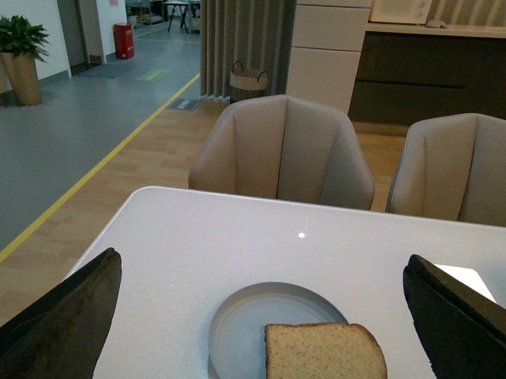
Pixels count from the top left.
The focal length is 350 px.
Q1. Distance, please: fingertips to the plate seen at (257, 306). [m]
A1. ~0.449 metres.

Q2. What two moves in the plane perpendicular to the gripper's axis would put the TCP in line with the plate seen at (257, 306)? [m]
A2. 0.035 metres to the right, then 0.344 metres down.

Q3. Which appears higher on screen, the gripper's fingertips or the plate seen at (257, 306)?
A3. The gripper's fingertips.

